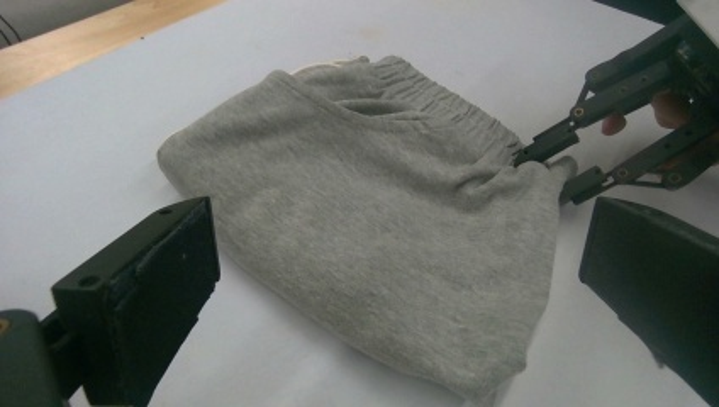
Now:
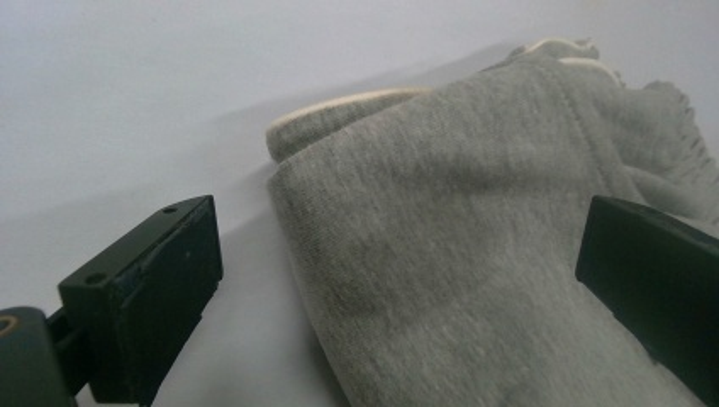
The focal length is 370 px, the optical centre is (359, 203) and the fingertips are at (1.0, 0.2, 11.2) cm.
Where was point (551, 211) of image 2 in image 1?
[312, 135]
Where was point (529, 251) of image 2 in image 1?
[307, 158]
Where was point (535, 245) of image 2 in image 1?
[311, 154]
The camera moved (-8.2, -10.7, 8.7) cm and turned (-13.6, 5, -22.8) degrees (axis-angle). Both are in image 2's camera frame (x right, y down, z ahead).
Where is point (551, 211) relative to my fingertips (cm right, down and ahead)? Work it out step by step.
Same point in image 1: (312, 135)
Lens distortion: small
Corrected for the turn = (312, 135) rotated by (13.6, -5, 22.8) degrees = (326, 18)
Shift in x = 326 − 551 = -225 px
Pixels from centre = 326 − 359 = -33 px
Depth = (focal length × move right − pixels from centre × move ahead) ÷ shift = (370 × (-8.2) − (-33) × 8.7) ÷ (-225) = (-3034 − (-287.1)) ÷ (-225) = -2746.9 ÷ (-225) = 12.2 cm
Right of the camera = (x − centre x) × depth ÷ focal length = (551 − 359) × 12.2 ÷ 370 = 6.3 cm
Down from the camera = (y − centre y) × depth ÷ focal length = (211 − 203) × 12.2 ÷ 370 = 0.3 cm
Offset = (right, down, depth) − fingertips = (6.3, 0.3, 12.2) − (1.0, 0.2, 11.2) = (5.3, 0.1, 1.0) cm
Between the fingers? no
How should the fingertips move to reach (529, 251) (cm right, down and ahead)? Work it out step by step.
Same point in image 1: (307, 158)
Lens distortion: small
Corrected for the turn = (307, 158) rotated by (13.6, -5, 22.8) degrees = (311, 40)
Shift in x = 311 − 529 = -218 px
Pixels from centre = 311 − 359 = -48 px
Depth = (focal length × move right − pixels from centre × move ahead) ÷ shift = (370 × (-8.2) − (-48) × 8.7) ÷ (-218) = (-3034 − (-417.6)) ÷ (-218) = -2616.4 ÷ (-218) = 12.0 cm
Right of the camera = (x − centre x) × depth ÷ focal length = (529 − 359) × 12.0 ÷ 370 = 5.5 cm
Down from the camera = (y − centre y) × depth ÷ focal length = (251 − 203) × 12.0 ÷ 370 = 1.6 cm
Offset = (right, down, depth) − fingertips = (5.5, 1.6, 12.0) − (1.0, 0.2, 11.2) = (4.5, 1.4, 0.8) cm
Between the fingers? maybe
